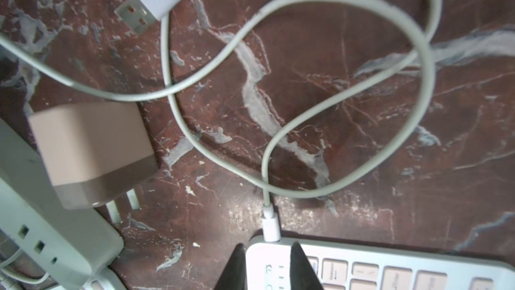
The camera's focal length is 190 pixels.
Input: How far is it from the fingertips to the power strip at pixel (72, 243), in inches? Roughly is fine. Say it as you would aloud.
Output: five inches
